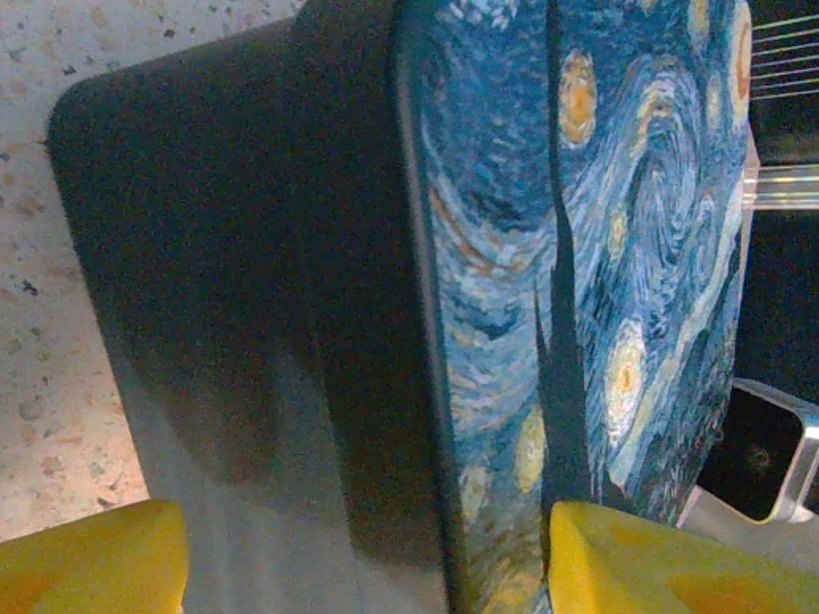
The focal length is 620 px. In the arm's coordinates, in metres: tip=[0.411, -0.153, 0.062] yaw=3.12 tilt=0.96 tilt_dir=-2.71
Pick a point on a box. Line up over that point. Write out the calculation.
Box: pixel (245, 326)
Going straight down, the gripper lands at: (362, 533)
Offset right in the picture ~ -0.017 m
Offset up in the picture ~ 0.033 m
Picture right, in the arm's axes = (cos(yaw), sin(yaw)) = (cos(3.12), sin(3.12)) = (-1.000, 0.022)
Picture up, in the arm's axes = (-sin(yaw), cos(yaw)) = (-0.022, -1.000)
Move = offset right * picture right + offset up * picture up = -0.017 * (-1.000, 0.022) + 0.033 * (-0.022, -1.000) = (0.016, -0.033) m
Target = tip + move = (0.411, -0.153) + (0.016, -0.033) = (0.427, -0.186) m
Length of the move = sqrt(0.016**2 + (-0.033)**2) = 0.037 m
Lined up before moving (within 0.02 m)? 0.037 >= 0.02, so no
